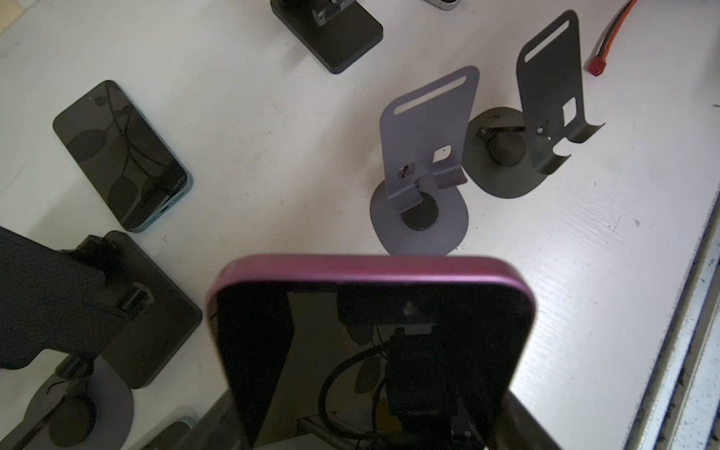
Tell me the distance from the viewpoint to point (260, 45). Report lengths in centimeters. Return JSON. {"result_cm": 32.2}
Which is closest to the camera between point (211, 179) and point (548, 352)? Return JSON. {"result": "point (548, 352)"}
Given 10 cm, is point (86, 398) nearer the camera than that? Return JSON. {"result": false}
Q: distance between point (86, 398) and point (162, 308)? Report lengths in centimeters. Return JSON. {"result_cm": 7.9}
Depth estimate for point (644, 212), please. Report lengths in centimeters. Return JSON. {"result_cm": 25.1}
Is point (162, 308) nearer than 20 cm to the camera or not? Return JSON. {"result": false}
